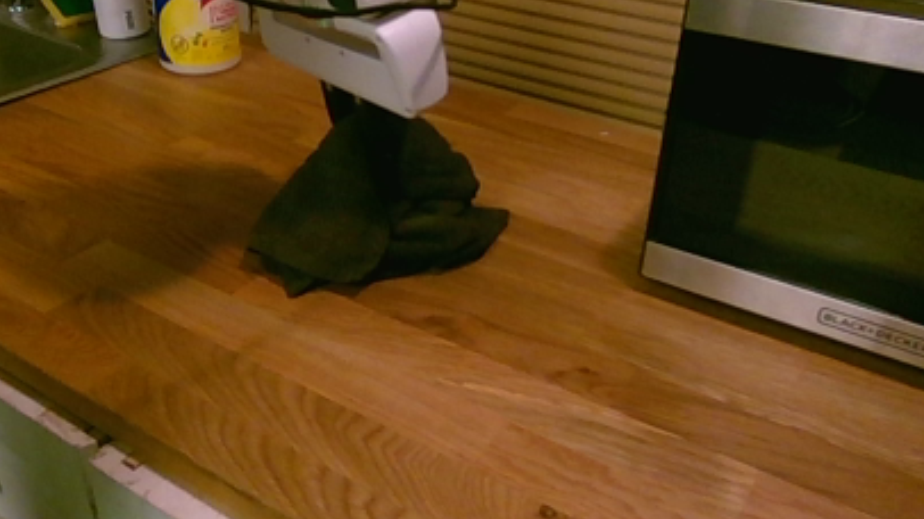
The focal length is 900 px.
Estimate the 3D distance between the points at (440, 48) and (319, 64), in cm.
12.1
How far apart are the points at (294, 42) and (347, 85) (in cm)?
6.8
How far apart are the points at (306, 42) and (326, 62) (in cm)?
2.7
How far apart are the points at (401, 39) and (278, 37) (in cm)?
16.9
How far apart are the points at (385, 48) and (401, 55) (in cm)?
1.2
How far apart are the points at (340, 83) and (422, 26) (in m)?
0.104
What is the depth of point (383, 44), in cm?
60.4
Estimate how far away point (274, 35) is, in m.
0.741
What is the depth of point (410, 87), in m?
0.614
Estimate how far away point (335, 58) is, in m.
0.678
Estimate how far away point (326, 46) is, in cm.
68.1
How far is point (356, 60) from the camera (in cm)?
65.6
